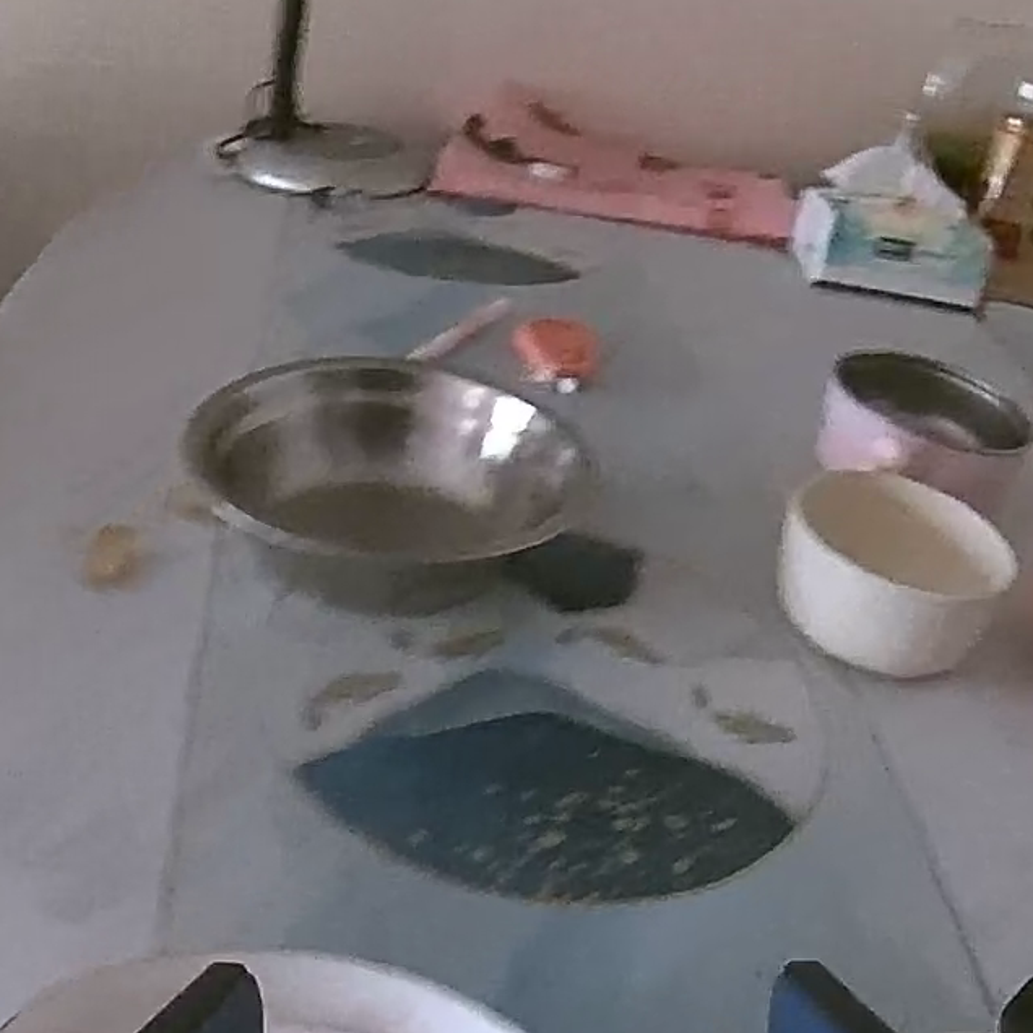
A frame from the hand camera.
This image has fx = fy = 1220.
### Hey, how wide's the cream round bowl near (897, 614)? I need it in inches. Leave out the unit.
4.1

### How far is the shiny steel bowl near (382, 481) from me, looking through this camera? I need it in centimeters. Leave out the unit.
60.9

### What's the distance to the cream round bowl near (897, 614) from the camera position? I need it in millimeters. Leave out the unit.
525

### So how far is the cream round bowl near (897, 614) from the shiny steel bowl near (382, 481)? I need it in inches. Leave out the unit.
10.3

